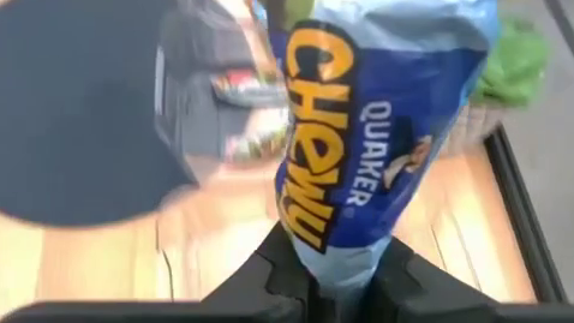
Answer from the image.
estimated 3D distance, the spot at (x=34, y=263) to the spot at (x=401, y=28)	439 millimeters.
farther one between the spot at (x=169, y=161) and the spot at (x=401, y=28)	The spot at (x=169, y=161).
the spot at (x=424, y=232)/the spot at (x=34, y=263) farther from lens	The spot at (x=424, y=232).
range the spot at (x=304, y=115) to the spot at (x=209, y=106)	434 millimeters.
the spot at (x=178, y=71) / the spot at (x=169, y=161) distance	127 millimeters.
